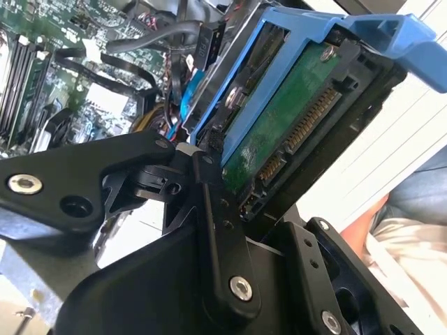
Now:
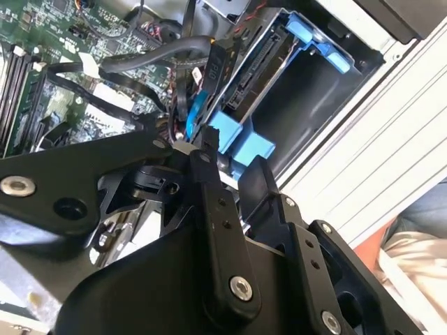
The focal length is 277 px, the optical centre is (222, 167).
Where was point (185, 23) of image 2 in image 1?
[179, 13]
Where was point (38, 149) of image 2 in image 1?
[43, 132]
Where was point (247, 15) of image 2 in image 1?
[235, 6]
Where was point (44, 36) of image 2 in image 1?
[47, 26]
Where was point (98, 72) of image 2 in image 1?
[100, 58]
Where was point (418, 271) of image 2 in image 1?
[402, 254]
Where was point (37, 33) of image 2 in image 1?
[40, 24]
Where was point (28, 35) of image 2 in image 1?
[32, 25]
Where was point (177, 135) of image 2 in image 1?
[173, 119]
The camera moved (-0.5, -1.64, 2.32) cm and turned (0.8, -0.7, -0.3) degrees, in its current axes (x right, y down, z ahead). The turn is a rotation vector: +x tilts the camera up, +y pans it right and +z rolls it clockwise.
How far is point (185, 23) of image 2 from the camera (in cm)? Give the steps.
Match in image 1: (179, 13)
Lens distortion: small
Without the rotation = (179, 13) rotated by (-0.8, 0.7, 0.3) degrees = (184, 18)
Parallax in y = 18 - 23 = -5 px, too small to triangulate
Estimated depth: about 20.9 cm
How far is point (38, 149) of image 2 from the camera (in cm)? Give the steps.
Match in image 1: (43, 132)
Lens distortion: small
Without the rotation = (43, 132) rotated by (-0.8, 0.7, 0.3) degrees = (48, 135)
Parallax in y = 135 - 149 = -14 px
Pixels from centre = 135 - 167 = -32 px
Depth = (focal length * move down - pixels from centre * move ahead) / parallax = (277 * (-1.64) - (-32) * 2.32) / (-14) = (-454.28 - (-74.24)) / (-14) = -380.04 / (-14) = 27.1 cm
